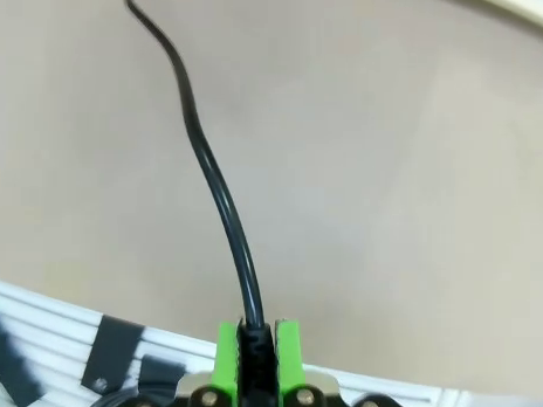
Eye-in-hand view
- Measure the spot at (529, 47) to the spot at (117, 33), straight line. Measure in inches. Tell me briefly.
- Close to 17.6 inches.
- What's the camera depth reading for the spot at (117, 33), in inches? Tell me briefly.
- Looks like 15.5 inches.
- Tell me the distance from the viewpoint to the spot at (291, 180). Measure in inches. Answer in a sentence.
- The depth is 15.4 inches.
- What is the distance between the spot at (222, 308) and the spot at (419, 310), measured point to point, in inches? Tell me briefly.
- Approximately 7.6 inches.
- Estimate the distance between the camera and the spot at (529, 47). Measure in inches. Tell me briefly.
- Roughly 15.5 inches.
